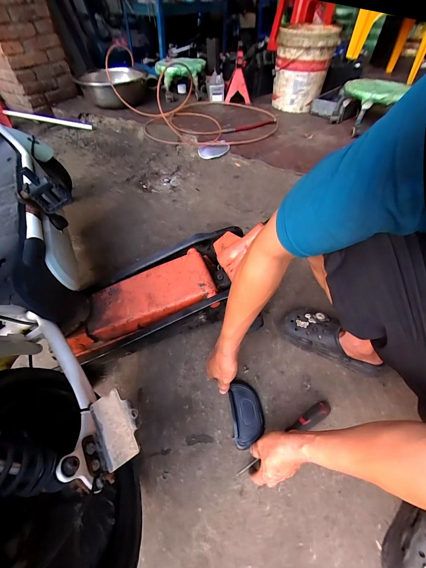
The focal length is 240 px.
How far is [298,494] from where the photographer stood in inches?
18.41

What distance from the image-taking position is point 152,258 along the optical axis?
64.4 cm

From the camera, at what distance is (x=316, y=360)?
60.7cm

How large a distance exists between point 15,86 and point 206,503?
2.30 m

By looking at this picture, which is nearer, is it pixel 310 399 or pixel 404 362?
pixel 404 362

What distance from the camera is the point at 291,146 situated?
115.9 centimetres

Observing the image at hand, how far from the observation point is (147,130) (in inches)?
52.82

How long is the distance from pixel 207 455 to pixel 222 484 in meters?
0.06

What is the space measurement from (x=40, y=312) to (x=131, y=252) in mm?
513

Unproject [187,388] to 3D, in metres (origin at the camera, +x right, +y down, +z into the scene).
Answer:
(-0.063, 0.255, 0.596)

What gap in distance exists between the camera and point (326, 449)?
1.136 ft

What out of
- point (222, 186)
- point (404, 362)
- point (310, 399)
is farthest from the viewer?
point (222, 186)

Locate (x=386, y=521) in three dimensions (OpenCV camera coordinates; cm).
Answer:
(31.3, 42.7, 43.8)

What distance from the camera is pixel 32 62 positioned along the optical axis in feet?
5.06

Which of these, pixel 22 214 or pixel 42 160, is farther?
pixel 42 160

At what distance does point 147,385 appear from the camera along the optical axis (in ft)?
2.00

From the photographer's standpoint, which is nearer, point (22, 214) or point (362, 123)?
point (22, 214)

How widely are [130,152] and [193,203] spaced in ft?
2.33

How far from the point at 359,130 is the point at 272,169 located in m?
0.51

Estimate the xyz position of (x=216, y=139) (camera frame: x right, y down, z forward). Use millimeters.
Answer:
(18, -746, 1257)

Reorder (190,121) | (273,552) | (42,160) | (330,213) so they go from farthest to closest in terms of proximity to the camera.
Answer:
(190,121)
(42,160)
(273,552)
(330,213)

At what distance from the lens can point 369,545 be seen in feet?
1.36

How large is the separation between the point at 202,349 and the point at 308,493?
36.0 centimetres
